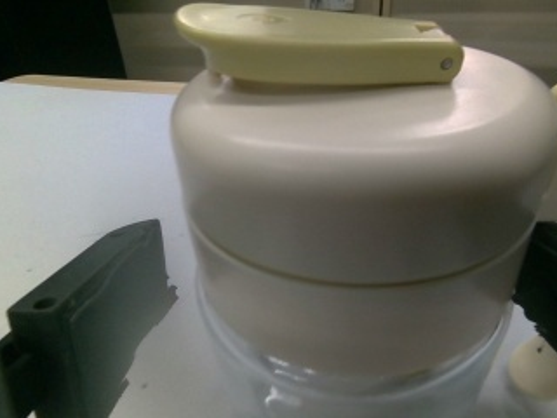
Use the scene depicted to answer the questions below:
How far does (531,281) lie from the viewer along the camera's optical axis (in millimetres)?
74

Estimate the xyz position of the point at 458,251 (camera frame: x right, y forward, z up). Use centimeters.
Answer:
(2.6, 5.3, -0.6)

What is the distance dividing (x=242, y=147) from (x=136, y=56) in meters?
1.599

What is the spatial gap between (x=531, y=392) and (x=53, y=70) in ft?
4.693

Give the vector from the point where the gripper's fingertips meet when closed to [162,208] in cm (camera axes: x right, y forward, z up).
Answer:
(-9.1, 13.8, 0.7)

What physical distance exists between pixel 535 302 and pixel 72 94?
1.652 feet

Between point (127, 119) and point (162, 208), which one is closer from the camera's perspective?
point (162, 208)

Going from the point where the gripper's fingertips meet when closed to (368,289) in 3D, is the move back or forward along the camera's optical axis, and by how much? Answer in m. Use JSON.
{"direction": "back", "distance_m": 0.056}

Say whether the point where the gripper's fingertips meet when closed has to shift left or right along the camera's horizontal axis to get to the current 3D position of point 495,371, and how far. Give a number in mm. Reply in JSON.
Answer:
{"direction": "right", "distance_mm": 64}

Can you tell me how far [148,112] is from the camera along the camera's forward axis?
1.280 feet

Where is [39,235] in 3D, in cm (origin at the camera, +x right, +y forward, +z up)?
(-14.2, 23.6, -1.6)

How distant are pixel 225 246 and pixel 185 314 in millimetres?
127

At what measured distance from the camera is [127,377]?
0.153 m

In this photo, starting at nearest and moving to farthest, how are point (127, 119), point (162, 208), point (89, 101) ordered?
point (162, 208) < point (127, 119) < point (89, 101)

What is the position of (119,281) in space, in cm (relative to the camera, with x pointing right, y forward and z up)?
(-2.8, 6.8, -1.3)

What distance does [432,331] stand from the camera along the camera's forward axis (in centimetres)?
6.1

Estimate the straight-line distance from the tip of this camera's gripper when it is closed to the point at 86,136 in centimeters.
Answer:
31.4

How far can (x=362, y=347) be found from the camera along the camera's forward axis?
2.48 inches

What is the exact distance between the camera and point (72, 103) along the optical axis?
1.406ft

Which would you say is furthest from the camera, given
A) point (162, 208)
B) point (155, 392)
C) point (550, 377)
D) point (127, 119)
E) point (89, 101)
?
point (89, 101)

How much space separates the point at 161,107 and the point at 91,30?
106.1 cm

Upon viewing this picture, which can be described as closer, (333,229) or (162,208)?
(333,229)

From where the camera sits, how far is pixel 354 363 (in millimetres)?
65

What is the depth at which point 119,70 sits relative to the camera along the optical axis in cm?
133.9

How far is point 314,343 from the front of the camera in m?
0.064

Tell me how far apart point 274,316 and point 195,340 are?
0.373 feet
